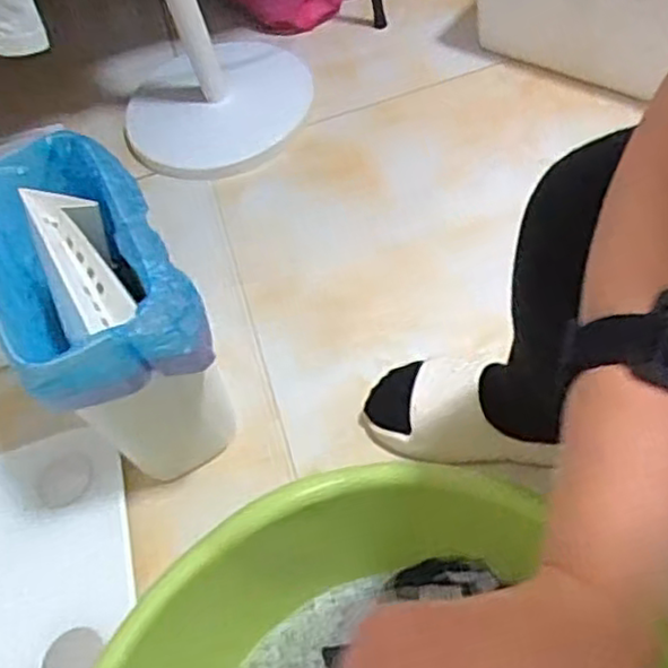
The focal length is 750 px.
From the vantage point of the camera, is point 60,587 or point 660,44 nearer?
point 60,587

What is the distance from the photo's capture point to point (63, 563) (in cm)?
78.6

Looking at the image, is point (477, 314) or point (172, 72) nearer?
point (477, 314)

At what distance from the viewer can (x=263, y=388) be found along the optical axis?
862mm

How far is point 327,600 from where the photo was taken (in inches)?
28.15

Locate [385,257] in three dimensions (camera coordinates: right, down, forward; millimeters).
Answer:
(66, -98, 927)

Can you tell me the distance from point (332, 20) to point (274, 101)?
19.6 centimetres

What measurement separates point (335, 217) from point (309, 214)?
0.118ft

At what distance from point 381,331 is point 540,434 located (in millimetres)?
221

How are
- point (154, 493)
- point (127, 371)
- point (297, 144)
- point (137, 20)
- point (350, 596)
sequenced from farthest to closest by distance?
1. point (137, 20)
2. point (297, 144)
3. point (154, 493)
4. point (350, 596)
5. point (127, 371)

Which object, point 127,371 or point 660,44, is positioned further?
point 660,44

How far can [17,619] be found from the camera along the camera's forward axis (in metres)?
0.77

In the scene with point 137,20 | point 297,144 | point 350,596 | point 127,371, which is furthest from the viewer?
point 137,20

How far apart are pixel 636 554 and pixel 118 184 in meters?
0.59

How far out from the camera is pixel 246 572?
2.107 feet

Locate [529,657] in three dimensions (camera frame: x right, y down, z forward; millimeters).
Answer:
(59, 96, 229)

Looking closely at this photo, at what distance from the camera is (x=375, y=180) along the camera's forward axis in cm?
99.7

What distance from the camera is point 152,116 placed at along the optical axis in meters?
1.12

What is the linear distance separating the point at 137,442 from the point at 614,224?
63.5 centimetres

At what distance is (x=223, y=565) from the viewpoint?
621 mm

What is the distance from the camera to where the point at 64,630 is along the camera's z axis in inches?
29.76

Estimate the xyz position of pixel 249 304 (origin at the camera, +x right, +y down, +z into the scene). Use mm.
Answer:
(-101, -39, 936)

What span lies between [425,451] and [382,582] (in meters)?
0.13
